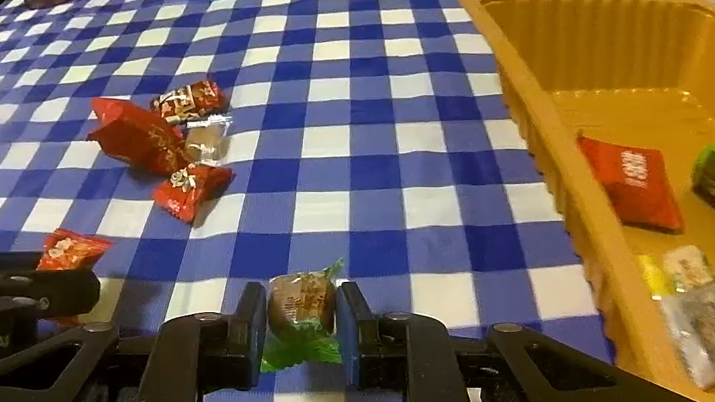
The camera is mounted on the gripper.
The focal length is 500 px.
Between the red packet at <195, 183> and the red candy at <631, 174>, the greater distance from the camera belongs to the red packet.
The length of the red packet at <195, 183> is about 3.4cm.
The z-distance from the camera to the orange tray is 28.9cm.
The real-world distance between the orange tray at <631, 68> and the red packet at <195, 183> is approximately 29.9cm.
